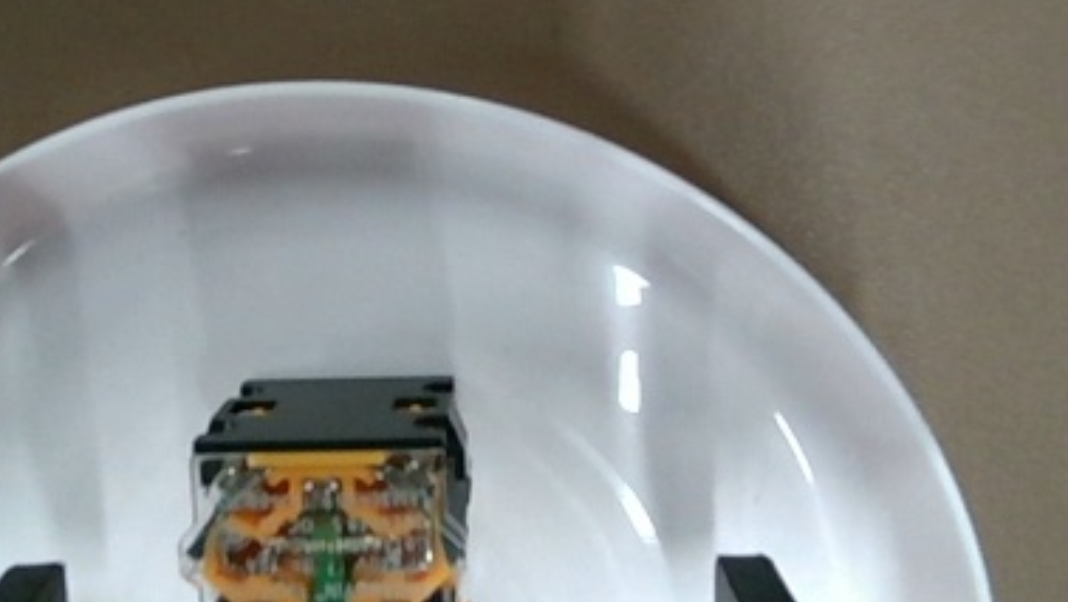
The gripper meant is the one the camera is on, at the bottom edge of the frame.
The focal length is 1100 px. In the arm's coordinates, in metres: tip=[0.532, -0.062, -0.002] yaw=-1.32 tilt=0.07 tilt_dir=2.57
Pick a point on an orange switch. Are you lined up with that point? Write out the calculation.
Orange switch: pixel (331, 555)
Going straight down, the gripper lands at: (392, 577)
Error right in the picture: about -0.003 m
Error up in the picture: about 0.019 m
Picture right, in the arm's axes = (cos(yaw), sin(yaw)) = (cos(-1.32), sin(-1.32)) = (0.248, -0.969)
Picture up, in the arm's axes = (-sin(yaw), cos(yaw)) = (0.969, 0.248)
Move = error right * picture right + error up * picture up = -0.003 * (0.248, -0.969) + 0.019 * (0.969, 0.248) = (0.018, 0.008) m
Goal = tip + move = (0.532, -0.062) + (0.018, 0.008) = (0.550, -0.054) m
Length of the move = sqrt(0.018^2 + 0.008^2) = 0.01970 m
Lined up (within 0.02 m)? 0.01970 < 0.02, so yes
